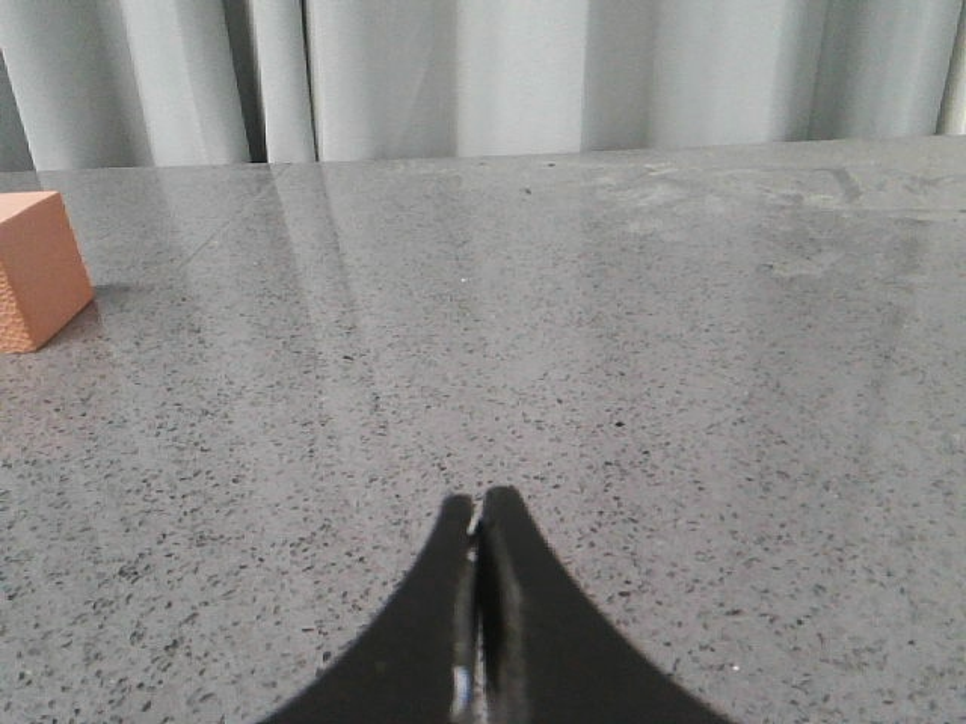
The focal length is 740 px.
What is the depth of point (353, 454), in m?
0.27
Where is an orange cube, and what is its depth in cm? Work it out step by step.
Pixel: (46, 285)
Edge pixels: (46, 192), (46, 341)
Size in pixels = 341 - 192 = 149 px
Actual size ≈ 7.3 cm
Distance from the camera = focal length × actual size / size in pixels = 740 × 7.3 / 149 = 36.3 cm
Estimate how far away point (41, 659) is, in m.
0.20
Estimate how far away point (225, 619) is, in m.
0.20
